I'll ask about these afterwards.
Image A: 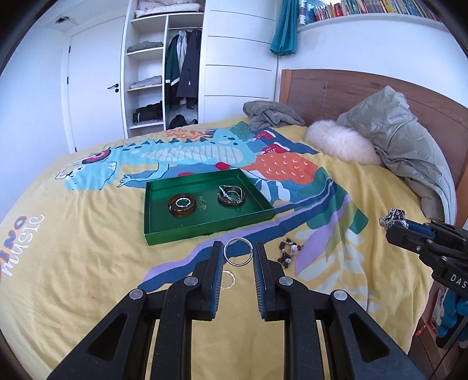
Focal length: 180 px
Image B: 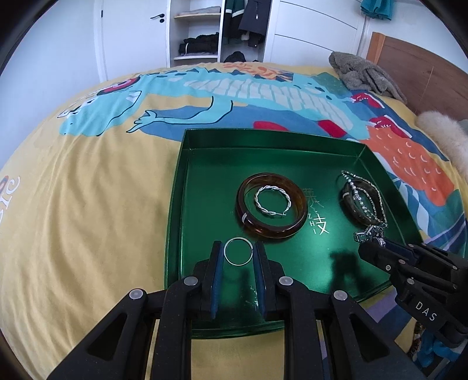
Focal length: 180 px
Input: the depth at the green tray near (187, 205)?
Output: 179 mm
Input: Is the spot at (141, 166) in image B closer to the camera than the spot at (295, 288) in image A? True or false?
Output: false
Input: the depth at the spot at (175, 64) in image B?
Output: 1085 mm
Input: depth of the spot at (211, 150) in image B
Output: 232 mm
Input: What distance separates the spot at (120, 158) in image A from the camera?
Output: 689 mm
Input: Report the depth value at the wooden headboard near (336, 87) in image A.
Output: 786 mm
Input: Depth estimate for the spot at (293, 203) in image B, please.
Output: 189 mm
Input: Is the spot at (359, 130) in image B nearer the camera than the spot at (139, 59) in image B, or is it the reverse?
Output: the spot at (359, 130) in image B
